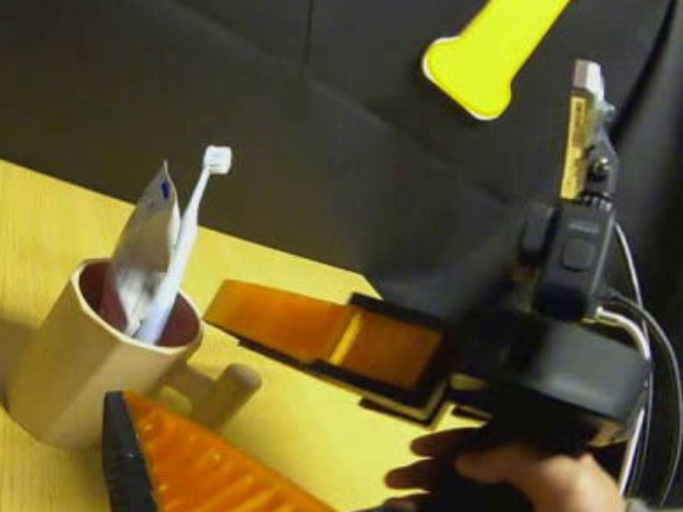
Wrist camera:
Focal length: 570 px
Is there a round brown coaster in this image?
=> no
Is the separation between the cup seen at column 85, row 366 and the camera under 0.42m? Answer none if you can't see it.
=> yes
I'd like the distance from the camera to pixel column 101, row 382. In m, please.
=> The depth is 0.252m.
